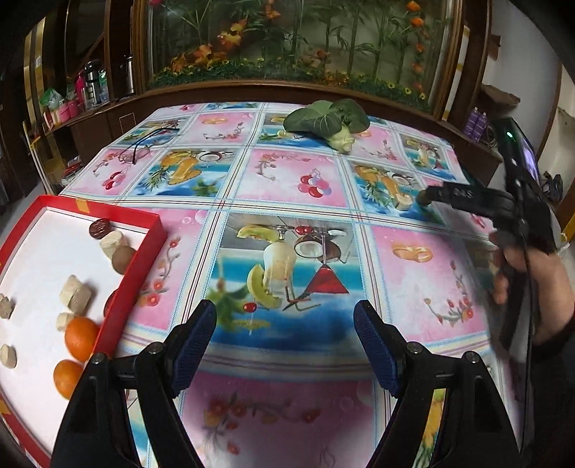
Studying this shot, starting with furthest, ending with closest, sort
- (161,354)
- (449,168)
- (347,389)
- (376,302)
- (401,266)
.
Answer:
(449,168) > (401,266) > (376,302) > (347,389) > (161,354)

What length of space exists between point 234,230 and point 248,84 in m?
1.071

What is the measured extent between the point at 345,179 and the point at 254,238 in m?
0.157

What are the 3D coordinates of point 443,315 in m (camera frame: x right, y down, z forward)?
(0.144, 0.066, 0.156)

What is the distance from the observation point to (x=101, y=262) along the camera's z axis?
0.505 feet

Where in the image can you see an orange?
(81,338)

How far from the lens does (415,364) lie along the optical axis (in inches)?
2.37

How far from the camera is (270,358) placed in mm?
131

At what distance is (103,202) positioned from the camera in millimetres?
219

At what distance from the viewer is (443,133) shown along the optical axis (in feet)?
3.168

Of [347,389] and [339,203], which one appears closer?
[347,389]

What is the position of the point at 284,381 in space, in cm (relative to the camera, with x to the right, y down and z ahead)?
(0.0, 8.7, 12.1)

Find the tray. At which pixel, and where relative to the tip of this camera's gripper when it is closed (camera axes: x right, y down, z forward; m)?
[144,259], offset (-0.112, -0.022, 0.021)

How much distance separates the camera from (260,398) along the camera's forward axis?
112 millimetres

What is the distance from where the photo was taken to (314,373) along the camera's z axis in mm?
126

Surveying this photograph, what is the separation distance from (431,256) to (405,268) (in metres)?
0.047

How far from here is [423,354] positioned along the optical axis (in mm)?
64

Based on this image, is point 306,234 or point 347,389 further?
point 306,234

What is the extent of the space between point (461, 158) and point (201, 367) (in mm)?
1561
